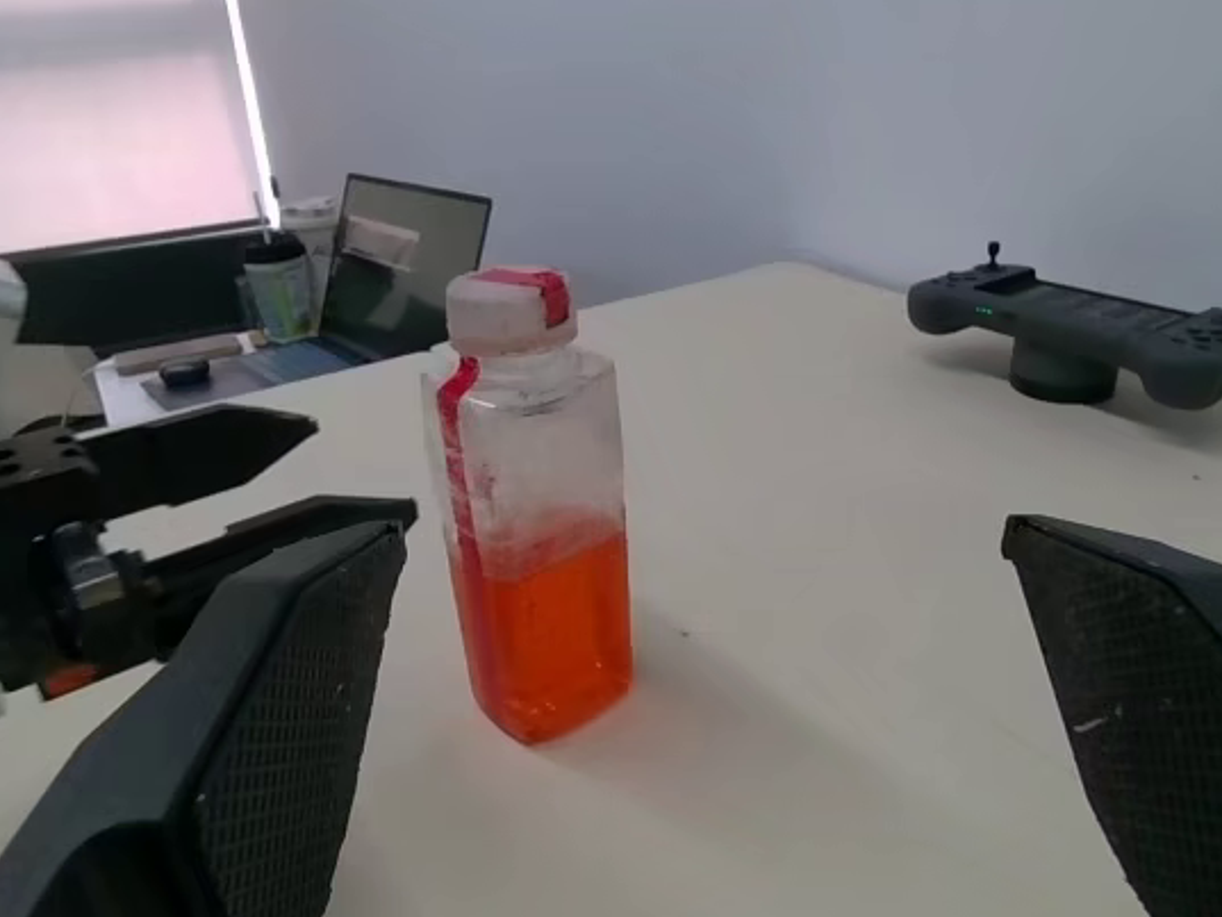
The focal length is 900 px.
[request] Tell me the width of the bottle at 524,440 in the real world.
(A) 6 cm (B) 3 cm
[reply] (A)
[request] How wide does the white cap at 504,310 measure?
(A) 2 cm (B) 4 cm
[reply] (B)
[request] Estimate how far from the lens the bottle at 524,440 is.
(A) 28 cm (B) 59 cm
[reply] (A)
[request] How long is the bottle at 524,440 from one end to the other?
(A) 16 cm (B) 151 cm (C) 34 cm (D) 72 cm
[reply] (A)
